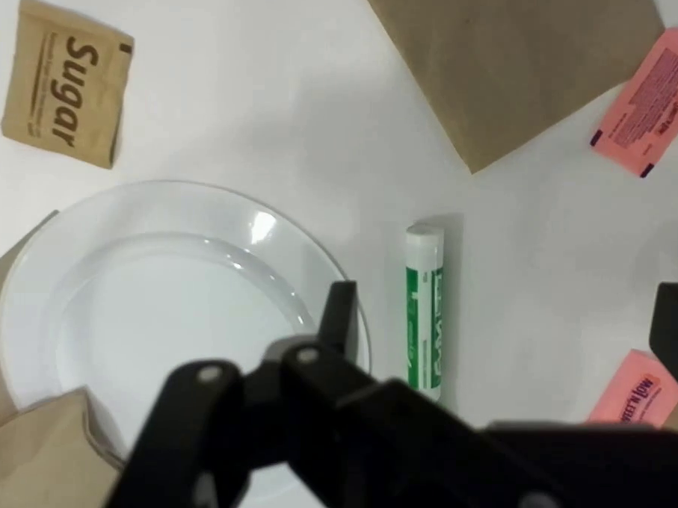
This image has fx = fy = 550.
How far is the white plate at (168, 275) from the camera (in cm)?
28.8
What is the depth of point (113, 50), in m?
0.239
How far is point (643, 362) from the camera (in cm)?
29.3
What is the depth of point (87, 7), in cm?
23.5
